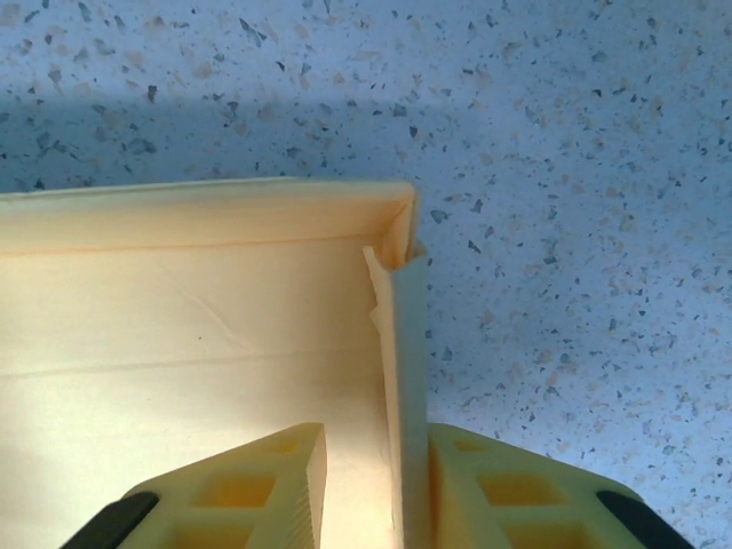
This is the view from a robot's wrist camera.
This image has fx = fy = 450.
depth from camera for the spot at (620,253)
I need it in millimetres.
It's 118 millimetres away.

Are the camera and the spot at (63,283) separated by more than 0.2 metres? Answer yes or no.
No

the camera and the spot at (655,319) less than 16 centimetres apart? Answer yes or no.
Yes

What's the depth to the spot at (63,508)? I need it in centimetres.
Maybe 11.3 centimetres.

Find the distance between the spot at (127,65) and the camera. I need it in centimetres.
Approximately 9.8 centimetres.

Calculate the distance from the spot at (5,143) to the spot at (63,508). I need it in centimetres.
My estimate is 9.0 centimetres.

